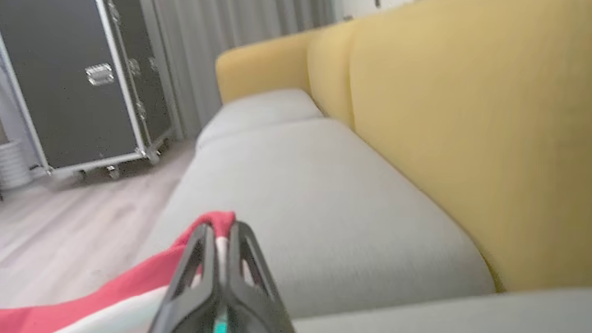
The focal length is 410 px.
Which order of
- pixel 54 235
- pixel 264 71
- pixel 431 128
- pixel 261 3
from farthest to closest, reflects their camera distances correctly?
pixel 261 3, pixel 264 71, pixel 54 235, pixel 431 128

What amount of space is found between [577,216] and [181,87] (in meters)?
3.321

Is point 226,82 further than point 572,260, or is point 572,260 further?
point 226,82

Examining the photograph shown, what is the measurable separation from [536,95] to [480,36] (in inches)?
5.81

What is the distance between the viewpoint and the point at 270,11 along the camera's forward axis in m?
3.413

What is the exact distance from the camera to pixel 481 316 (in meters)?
0.405

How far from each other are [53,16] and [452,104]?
7.857ft

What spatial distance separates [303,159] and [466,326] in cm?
66.9

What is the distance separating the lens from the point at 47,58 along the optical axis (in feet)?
7.545

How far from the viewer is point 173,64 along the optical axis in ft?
11.260

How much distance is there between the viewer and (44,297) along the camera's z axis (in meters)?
1.231

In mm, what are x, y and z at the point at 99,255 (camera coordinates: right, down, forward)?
(-789, 355, 1505)

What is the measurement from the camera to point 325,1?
11.290 feet

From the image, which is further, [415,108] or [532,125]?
[415,108]

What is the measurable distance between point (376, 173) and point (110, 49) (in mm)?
2047

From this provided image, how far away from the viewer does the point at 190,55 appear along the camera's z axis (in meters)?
3.423

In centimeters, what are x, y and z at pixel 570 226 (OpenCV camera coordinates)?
(32.0, 7.3, 53.4)

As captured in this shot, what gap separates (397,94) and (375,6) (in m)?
1.407

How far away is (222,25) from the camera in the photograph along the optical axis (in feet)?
11.136

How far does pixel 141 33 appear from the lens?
293.0cm

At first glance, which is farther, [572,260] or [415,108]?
[415,108]

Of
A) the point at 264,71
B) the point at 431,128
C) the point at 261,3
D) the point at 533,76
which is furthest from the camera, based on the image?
the point at 261,3

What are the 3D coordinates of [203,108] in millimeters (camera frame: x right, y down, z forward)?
(-813, -510, 3544)
